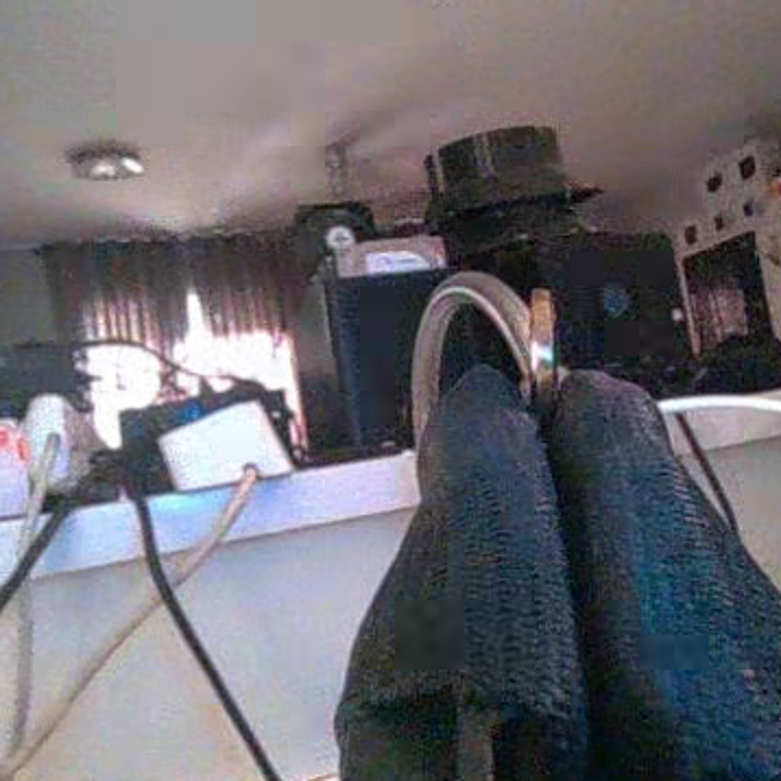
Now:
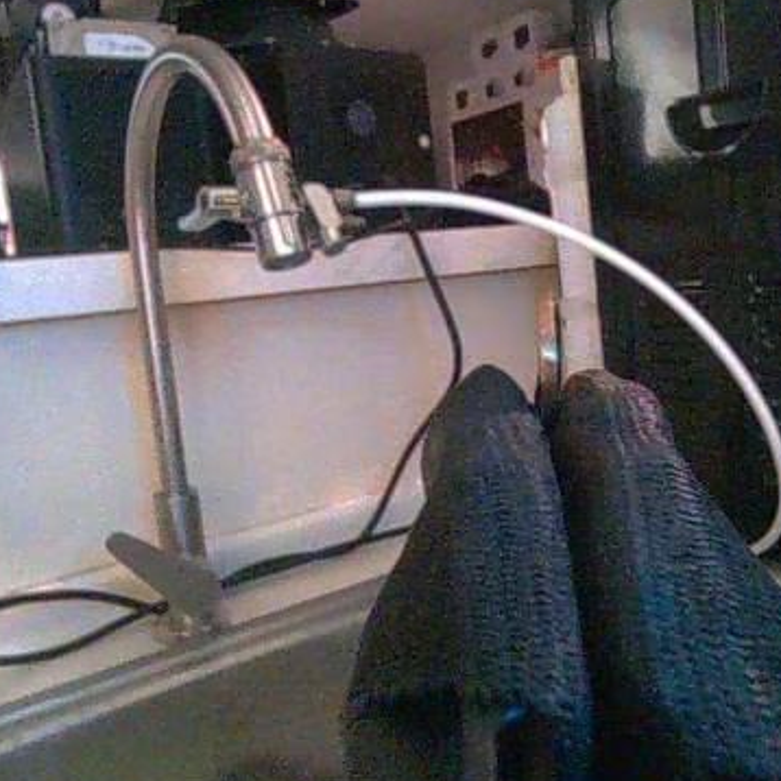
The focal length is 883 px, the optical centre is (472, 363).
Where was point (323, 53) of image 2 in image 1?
[573, 241]
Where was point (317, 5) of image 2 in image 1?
[563, 198]
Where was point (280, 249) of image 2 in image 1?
hidden
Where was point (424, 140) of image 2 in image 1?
[676, 313]
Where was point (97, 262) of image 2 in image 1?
[390, 464]
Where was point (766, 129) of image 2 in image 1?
out of view
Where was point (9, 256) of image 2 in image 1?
[317, 464]
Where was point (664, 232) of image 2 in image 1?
out of view
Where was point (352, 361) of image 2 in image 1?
hidden
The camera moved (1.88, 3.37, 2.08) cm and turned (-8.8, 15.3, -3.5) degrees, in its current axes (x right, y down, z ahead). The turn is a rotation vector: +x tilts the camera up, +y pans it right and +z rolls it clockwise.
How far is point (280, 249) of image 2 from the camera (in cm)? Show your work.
Match in image 1: hidden, so can't triangulate
Estimated depth: about 37.7 cm
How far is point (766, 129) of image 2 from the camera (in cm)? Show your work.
Match in image 1: out of view, so can't triangulate
Estimated depth: about 51.6 cm
